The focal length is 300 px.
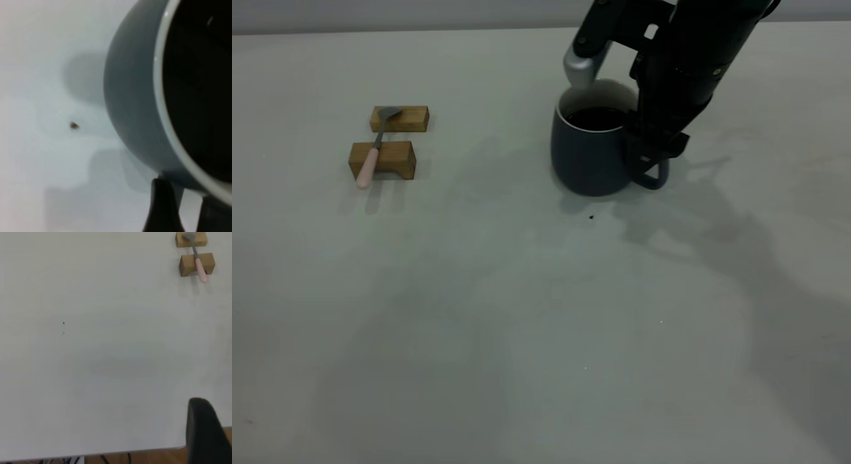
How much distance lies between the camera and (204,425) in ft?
0.32

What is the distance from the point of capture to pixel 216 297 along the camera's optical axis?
555 mm

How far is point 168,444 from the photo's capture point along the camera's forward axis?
446mm

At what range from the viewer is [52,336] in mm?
539

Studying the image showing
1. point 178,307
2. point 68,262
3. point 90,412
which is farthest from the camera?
point 68,262

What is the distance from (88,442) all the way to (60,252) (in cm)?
38.8

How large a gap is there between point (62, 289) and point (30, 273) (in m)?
0.08

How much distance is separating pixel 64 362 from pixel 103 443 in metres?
0.15

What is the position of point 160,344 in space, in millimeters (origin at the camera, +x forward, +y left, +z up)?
(519, -78, 6)

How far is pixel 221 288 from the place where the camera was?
563 mm

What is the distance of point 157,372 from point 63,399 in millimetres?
162

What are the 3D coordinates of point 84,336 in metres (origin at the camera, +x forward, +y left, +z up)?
(0.535, 0.056, 0.020)

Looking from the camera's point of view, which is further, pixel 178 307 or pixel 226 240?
pixel 226 240

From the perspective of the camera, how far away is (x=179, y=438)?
448 mm

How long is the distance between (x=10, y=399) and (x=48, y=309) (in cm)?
17.8

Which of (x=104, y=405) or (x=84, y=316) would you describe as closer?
(x=104, y=405)

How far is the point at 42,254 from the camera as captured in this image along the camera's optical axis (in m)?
0.62

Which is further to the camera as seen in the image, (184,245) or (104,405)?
(184,245)

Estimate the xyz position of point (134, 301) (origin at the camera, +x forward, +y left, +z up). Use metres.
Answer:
(0.561, -0.034, 0.088)

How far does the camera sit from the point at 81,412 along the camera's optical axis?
18.71 inches

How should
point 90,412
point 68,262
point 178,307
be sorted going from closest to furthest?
point 90,412 → point 178,307 → point 68,262

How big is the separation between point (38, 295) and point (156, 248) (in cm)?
25.7

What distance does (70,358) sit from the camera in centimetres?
51.8
